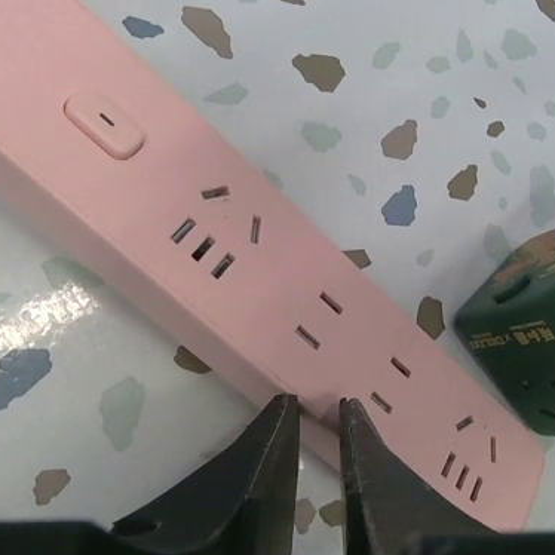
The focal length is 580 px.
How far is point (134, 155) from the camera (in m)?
0.14
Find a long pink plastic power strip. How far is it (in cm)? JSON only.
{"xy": [18, 79], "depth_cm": 12.6}
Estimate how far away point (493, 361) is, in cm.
20.3
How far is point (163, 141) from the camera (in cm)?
14.1
